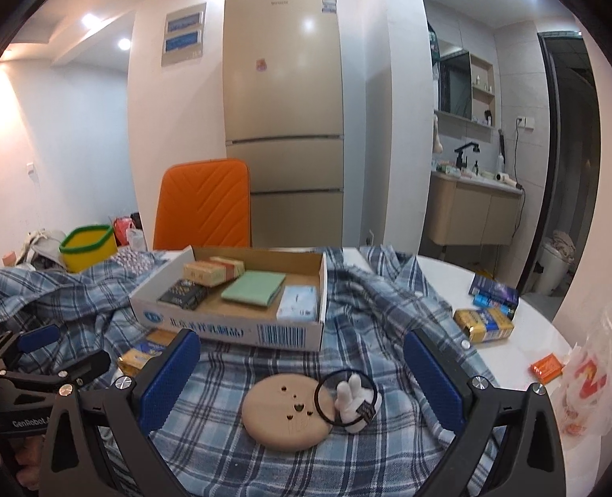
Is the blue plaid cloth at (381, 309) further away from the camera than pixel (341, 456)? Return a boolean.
True
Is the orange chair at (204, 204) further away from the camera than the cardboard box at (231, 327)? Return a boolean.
True
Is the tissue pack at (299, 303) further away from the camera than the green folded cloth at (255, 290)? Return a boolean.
False
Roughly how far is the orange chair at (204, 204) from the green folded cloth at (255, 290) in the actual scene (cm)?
44.7
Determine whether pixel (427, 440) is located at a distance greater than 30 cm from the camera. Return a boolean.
False
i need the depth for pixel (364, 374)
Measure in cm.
20.6
